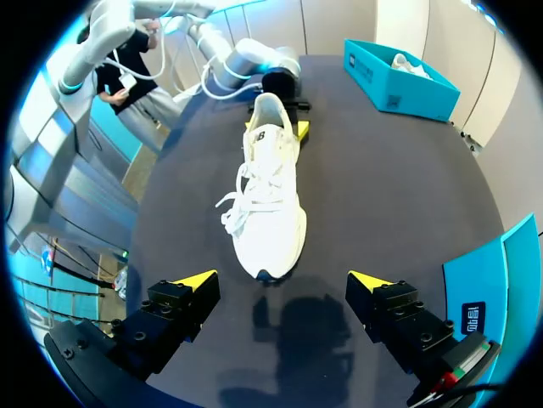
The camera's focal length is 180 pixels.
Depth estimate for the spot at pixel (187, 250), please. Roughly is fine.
28 centimeters
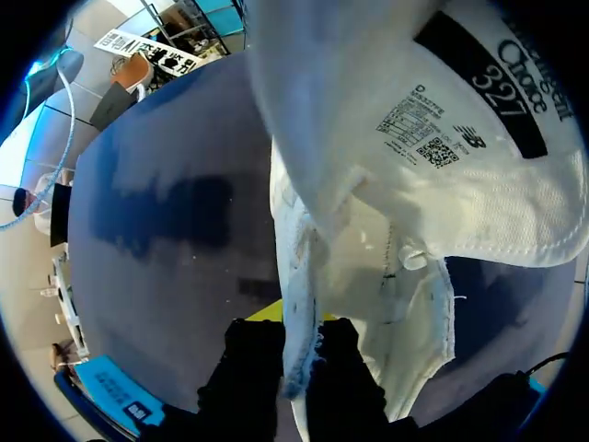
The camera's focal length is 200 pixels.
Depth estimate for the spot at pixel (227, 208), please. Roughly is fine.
19 centimeters
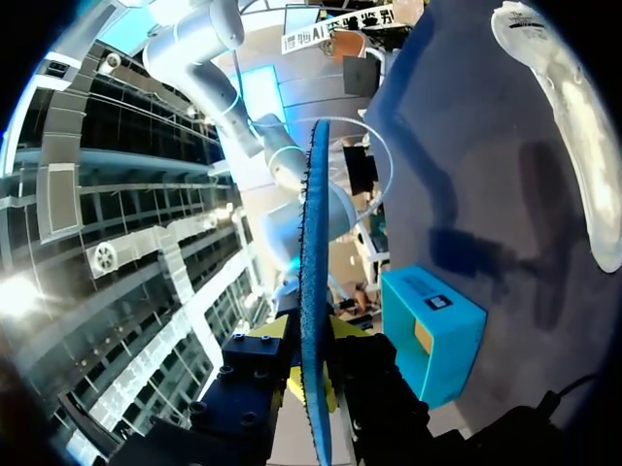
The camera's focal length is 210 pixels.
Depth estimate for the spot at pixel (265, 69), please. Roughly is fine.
129 centimeters
